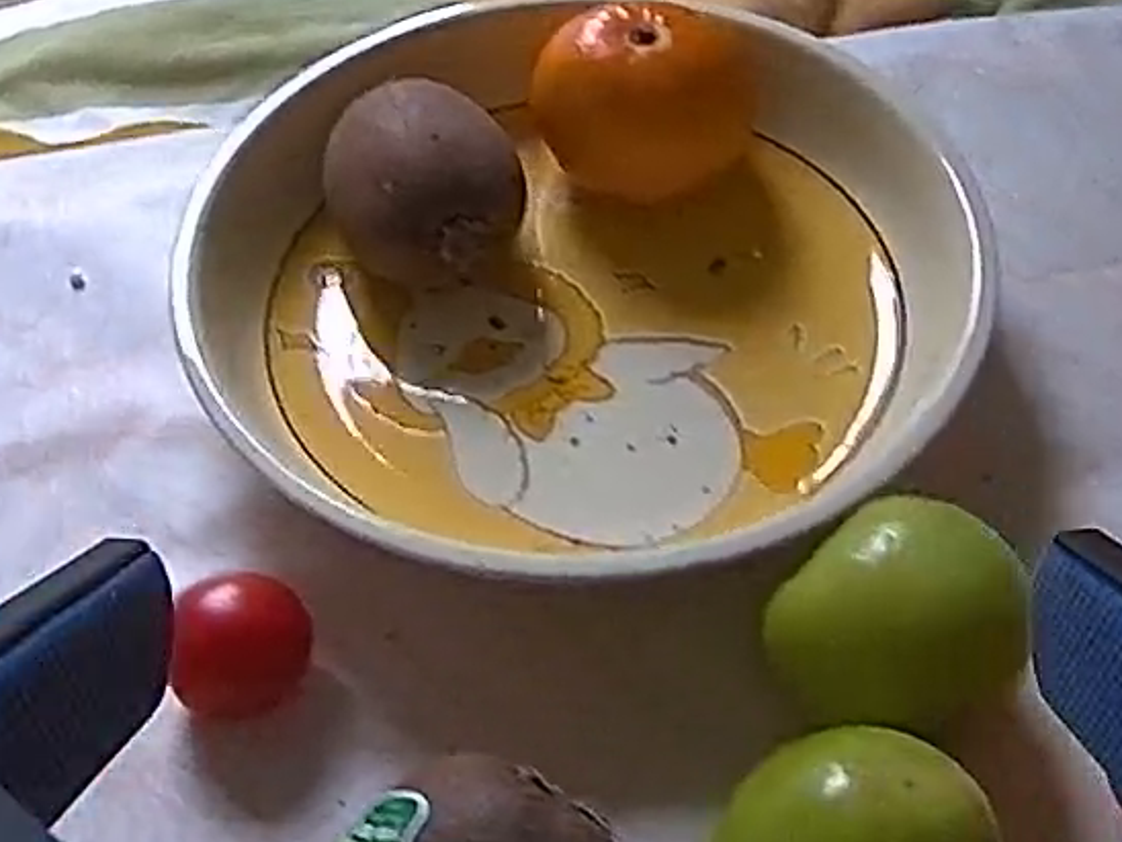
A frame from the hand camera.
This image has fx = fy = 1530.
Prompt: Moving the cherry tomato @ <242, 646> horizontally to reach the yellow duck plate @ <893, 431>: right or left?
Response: Right

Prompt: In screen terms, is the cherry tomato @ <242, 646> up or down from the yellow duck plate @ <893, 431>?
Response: Down

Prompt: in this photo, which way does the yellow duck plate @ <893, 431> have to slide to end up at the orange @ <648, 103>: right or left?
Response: Left

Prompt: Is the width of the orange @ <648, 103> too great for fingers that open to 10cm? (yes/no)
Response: No

